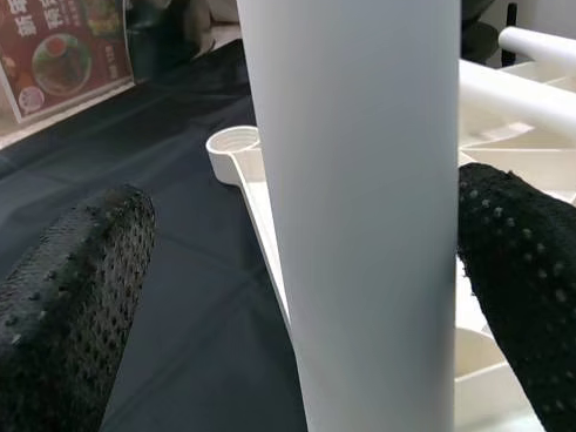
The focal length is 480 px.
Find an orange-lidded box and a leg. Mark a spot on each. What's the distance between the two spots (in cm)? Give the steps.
Orange-lidded box: pixel (6, 22), depth: about 62.2 cm
Leg: pixel (347, 140), depth: about 6.8 cm
Difference across the image: about 39.4 cm
Depth difference = 62.2 - 6.8 = 55.4 cm
Distance = sqrt(difference across the image^2 + depth difference^2) = sqrt(39.4^2 + 55.4^2) = 68.0 cm
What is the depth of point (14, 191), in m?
0.51
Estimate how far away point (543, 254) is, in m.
0.07
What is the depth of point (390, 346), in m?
0.08
